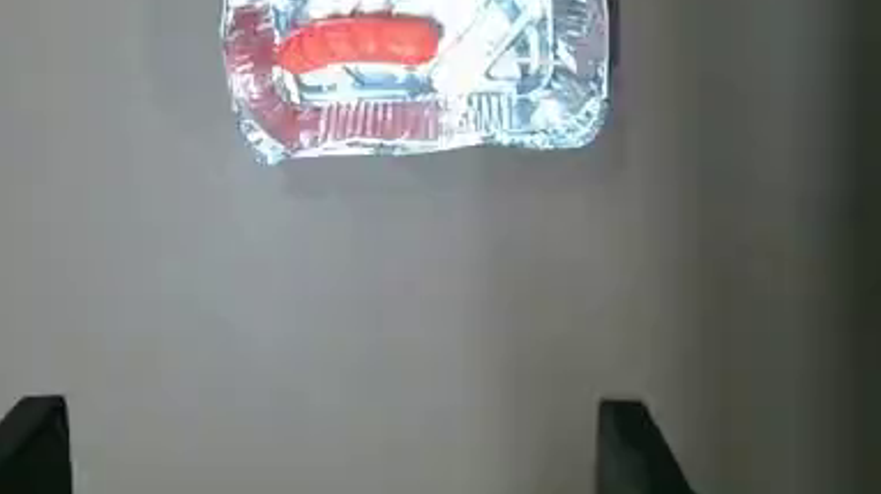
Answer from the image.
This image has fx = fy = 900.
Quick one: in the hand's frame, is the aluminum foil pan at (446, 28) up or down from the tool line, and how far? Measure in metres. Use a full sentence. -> The up/down move of the end effector in its own frame that lines it up with the aluminum foil pan at (446, 28) is 0.06 m up.
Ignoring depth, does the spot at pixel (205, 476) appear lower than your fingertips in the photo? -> Yes.
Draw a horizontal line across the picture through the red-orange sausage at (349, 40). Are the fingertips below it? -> Yes.
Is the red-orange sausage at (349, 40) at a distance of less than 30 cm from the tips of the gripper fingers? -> No.
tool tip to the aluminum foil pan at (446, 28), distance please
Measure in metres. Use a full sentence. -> From the end effector fingertips to the aluminum foil pan at (446, 28) it is 0.42 m.
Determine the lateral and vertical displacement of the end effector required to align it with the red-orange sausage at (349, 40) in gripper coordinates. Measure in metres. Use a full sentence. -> To center the red-orange sausage at (349, 40) on the tool axis, the gripper moves 0.02 m left and 0.05 m up.
